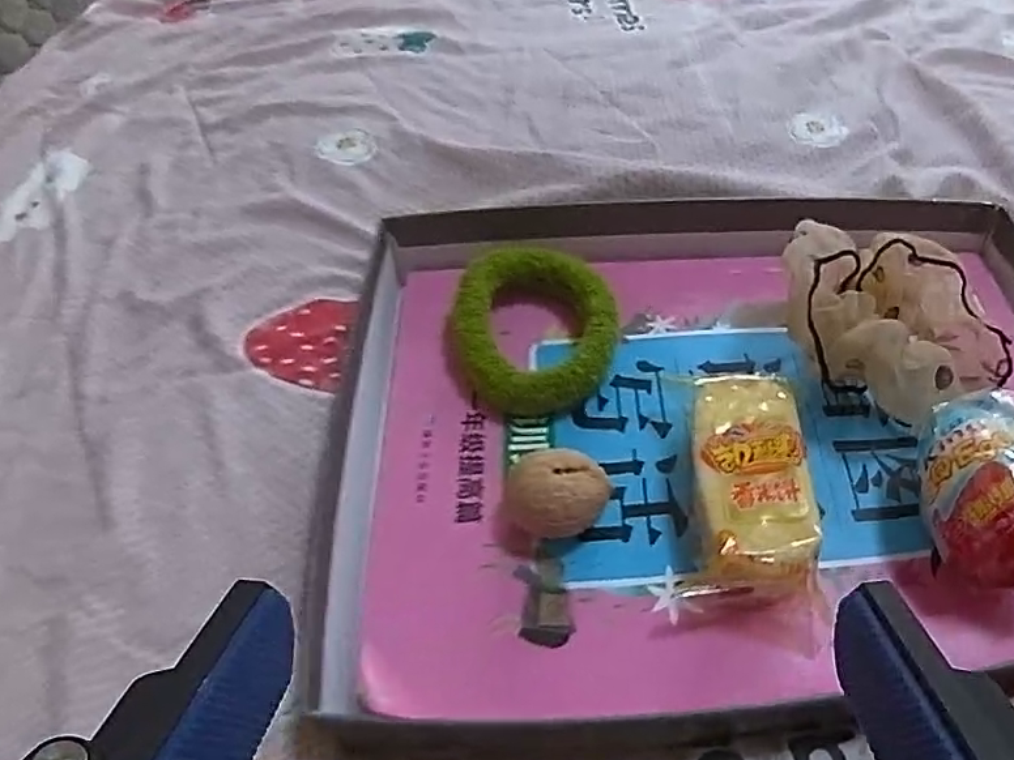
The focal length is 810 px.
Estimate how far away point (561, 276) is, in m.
0.347
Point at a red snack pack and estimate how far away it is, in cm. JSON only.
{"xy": [1001, 502], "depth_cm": 23.0}
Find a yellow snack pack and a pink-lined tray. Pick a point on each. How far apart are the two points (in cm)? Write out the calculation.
Yellow snack pack: pixel (762, 530), depth ≈ 25.0 cm
Pink-lined tray: pixel (421, 649), depth ≈ 25.2 cm
Difference in the image plane ≈ 11.8 cm
Depth difference = 25.2 − 25.0 = 0.2 cm
Straight-line distance = √(difference in the image plane² + depth difference²) = √(11.8² + 0.2²) = 11.8 cm
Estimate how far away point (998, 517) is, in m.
0.230
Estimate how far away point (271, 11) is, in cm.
60.5
